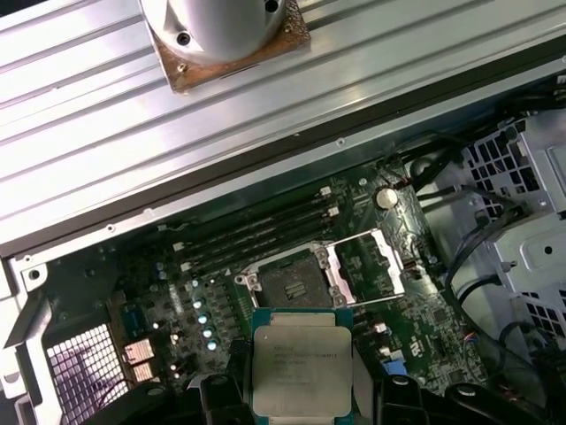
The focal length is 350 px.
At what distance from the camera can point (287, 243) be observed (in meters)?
0.34

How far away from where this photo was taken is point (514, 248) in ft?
0.84

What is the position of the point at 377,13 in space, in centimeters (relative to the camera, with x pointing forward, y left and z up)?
(37.7, -10.4, 21.9)

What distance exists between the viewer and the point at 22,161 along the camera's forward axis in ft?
1.22

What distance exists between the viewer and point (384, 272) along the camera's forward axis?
1.108 feet

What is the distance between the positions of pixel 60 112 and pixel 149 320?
244mm

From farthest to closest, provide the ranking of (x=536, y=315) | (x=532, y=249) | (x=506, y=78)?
(x=536, y=315)
(x=532, y=249)
(x=506, y=78)

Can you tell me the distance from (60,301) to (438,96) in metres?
0.26

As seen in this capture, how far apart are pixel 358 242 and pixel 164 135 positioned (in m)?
0.23

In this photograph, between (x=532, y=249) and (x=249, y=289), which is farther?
(x=249, y=289)

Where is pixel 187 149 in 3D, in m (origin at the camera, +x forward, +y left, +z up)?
(0.372, 0.100, 0.071)

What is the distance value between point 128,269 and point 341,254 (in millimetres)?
208

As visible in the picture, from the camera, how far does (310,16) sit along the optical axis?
378mm

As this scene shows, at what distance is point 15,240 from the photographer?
0.19m

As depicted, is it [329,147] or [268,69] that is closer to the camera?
[329,147]

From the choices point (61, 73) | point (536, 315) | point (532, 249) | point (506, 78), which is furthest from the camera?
point (61, 73)

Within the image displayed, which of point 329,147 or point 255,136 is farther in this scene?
point 255,136

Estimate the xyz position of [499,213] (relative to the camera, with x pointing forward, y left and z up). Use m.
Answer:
(0.327, -0.205, 0.002)

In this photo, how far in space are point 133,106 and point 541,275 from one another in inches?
15.95

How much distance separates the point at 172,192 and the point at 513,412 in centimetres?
17.2

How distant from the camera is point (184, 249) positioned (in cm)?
32.9

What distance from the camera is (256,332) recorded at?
0.15 meters

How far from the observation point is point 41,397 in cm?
20.5
